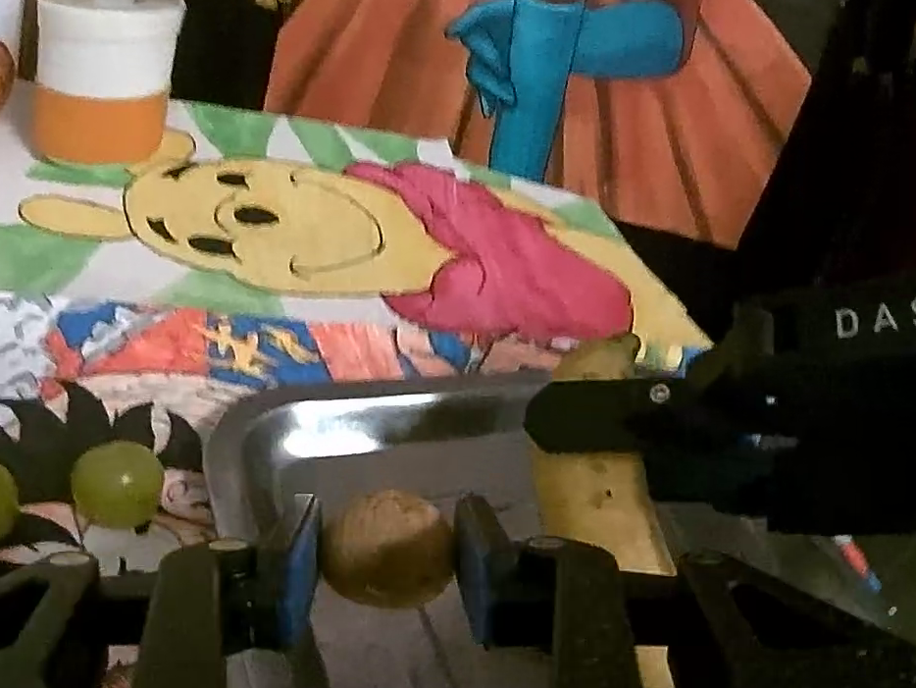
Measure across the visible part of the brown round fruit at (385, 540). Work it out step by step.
True size ~ 2.1 cm
Edges: (383, 608), (387, 490)
Apparent size = sqrt((387 - 383)**2 + (608 - 490)**2) = 118 px
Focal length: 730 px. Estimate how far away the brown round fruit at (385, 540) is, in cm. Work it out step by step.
Distance = focal length * true size / apparent size = 730 * 2.1 / 118 = 13.0 cm
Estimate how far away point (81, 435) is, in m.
0.213
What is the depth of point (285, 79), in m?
0.671
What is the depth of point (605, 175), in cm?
75.9
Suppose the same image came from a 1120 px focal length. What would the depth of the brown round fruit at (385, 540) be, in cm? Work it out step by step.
Distance = focal length * true size / apparent size = 1120 * 2.1 / 118 = 19.9 cm
